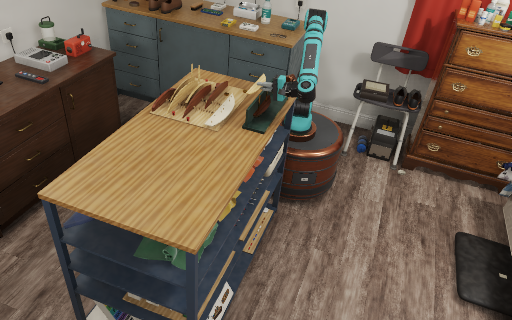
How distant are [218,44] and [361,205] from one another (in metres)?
1.598

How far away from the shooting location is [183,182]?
1570 mm

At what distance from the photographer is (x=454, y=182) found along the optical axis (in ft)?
10.522

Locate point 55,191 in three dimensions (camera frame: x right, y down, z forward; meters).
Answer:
(-0.712, 0.112, 1.468)

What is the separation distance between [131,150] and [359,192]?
1837mm

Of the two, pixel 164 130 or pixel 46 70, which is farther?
pixel 46 70

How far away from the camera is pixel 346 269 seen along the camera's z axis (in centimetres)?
242.3

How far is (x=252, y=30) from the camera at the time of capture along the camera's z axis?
3.063 meters

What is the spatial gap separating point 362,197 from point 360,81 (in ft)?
3.633

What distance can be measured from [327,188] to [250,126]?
1158mm

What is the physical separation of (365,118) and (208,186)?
246.3 cm

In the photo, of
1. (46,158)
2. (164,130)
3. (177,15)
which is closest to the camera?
(164,130)

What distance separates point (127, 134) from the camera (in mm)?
1791

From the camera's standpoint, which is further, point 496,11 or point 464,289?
point 496,11

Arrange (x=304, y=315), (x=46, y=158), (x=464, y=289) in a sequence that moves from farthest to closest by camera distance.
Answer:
(x=46, y=158)
(x=464, y=289)
(x=304, y=315)

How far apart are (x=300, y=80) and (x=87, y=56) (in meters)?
1.613

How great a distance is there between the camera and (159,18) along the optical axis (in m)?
3.194

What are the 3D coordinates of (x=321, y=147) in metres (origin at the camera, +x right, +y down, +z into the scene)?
(0.418, -0.080, 2.639)

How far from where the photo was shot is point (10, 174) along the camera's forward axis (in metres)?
2.287

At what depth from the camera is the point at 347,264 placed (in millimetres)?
2454

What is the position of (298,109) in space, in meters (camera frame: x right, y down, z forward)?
(0.266, -0.316, 2.588)

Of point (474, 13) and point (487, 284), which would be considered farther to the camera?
point (474, 13)

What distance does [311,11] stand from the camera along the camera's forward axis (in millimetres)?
2148
